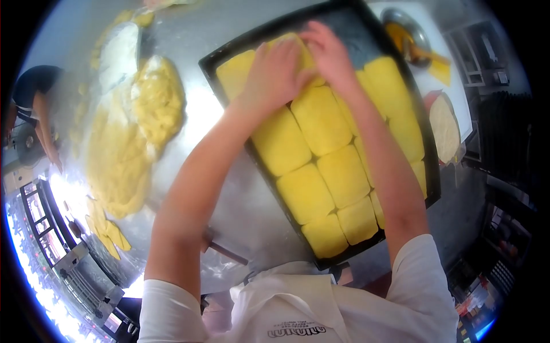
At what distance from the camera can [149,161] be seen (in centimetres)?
36.4

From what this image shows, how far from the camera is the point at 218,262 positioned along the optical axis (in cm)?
46.0

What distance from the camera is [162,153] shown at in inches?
14.70

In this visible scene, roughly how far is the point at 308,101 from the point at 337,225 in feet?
0.972

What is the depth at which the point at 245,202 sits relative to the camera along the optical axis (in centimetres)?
42.0

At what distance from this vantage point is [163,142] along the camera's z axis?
35.7cm

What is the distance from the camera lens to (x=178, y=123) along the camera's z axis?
1.143ft

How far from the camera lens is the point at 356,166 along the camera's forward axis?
1.168 ft

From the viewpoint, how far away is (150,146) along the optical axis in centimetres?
34.5

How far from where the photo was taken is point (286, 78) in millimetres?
261

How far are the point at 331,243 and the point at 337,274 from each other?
16.01 inches

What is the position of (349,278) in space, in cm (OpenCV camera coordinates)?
(38.8, 55.7, 68.4)

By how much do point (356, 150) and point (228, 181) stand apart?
0.999 ft

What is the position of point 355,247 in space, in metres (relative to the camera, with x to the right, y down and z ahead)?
(0.224, 0.217, 0.399)

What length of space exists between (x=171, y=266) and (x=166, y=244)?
31 millimetres

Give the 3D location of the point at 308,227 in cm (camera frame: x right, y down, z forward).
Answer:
(8.7, 14.6, 40.0)
